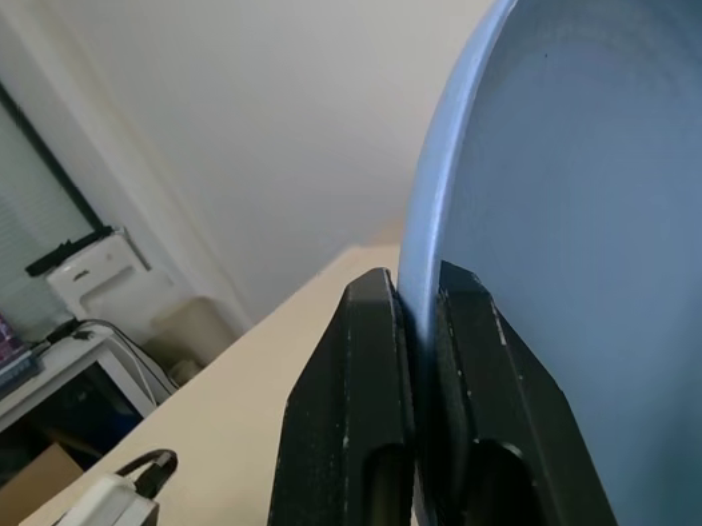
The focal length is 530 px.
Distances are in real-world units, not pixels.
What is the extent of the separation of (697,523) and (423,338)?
0.436 ft

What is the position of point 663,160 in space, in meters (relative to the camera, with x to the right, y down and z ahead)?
(0.098, -0.032, 0.162)

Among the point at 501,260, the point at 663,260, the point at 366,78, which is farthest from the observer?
the point at 366,78

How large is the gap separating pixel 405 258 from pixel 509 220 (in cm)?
4.9

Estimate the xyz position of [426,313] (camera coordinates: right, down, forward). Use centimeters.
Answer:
(1.1, 0.7, 7.5)

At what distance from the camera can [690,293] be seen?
17.4cm

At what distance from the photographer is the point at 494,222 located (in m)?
0.12

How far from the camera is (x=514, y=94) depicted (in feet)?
0.39

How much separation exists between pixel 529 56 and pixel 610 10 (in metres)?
0.03

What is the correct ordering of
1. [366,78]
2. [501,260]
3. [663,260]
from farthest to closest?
[366,78]
[663,260]
[501,260]

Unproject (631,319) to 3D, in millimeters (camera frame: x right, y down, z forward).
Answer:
(84, 17, 156)

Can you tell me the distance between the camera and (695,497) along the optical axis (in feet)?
0.51

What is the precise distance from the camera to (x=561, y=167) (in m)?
0.13

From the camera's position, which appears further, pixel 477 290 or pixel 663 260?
pixel 663 260

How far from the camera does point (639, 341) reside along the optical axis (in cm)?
15.9

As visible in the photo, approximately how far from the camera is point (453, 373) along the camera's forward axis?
0.07 meters

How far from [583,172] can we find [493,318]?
8.6 centimetres

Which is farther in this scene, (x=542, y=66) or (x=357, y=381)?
(x=542, y=66)

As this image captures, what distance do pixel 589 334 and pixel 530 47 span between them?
76 mm

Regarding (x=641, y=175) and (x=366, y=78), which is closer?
(x=641, y=175)

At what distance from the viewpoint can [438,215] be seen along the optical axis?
77 mm

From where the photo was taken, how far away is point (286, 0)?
2.656 ft

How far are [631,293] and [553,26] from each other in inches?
3.21
